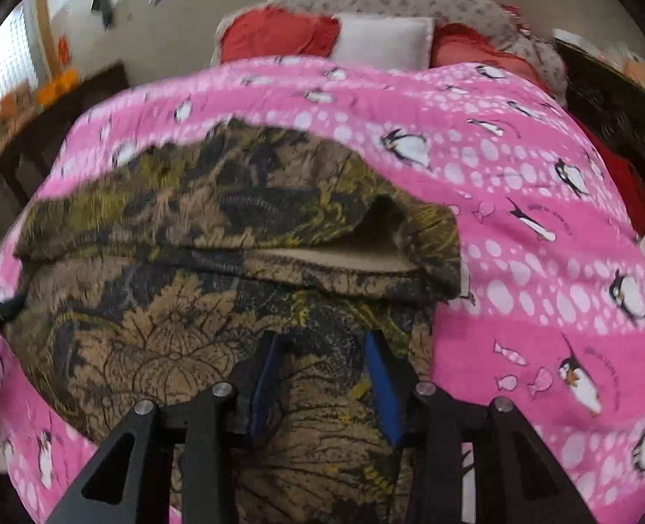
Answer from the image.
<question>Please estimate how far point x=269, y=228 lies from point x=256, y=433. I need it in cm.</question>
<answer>approx. 11.9 centimeters</answer>
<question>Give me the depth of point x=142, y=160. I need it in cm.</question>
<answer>approx. 24.1 centimeters</answer>
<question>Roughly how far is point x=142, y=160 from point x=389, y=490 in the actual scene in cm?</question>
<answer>approx. 35.7 centimeters</answer>
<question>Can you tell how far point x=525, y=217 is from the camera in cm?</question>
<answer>approx. 17.6 centimeters</answer>
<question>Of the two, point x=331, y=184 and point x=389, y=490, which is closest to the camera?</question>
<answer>point x=389, y=490</answer>
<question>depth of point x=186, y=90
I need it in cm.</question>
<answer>approx. 31.2 centimeters</answer>
